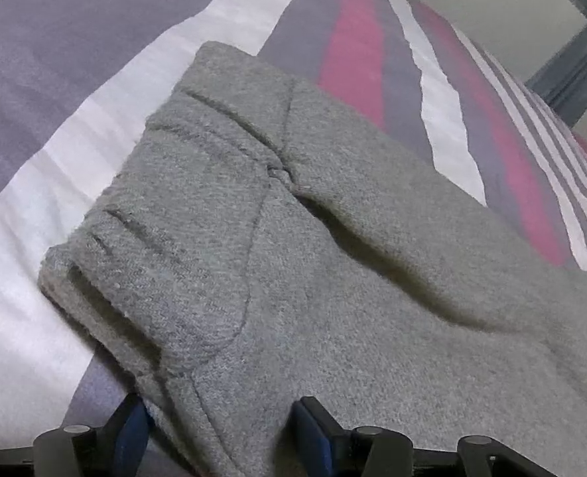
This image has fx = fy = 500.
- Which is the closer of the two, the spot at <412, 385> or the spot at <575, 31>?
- The spot at <412, 385>
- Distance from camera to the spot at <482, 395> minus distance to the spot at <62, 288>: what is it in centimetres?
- Approximately 6.6 centimetres
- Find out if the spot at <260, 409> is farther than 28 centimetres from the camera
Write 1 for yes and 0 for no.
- 0
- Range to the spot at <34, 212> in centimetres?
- Approximately 13.5 centimetres
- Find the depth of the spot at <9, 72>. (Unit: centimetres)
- Approximately 16.6 centimetres
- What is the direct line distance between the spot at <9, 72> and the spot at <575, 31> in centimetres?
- Approximately 211.4 centimetres
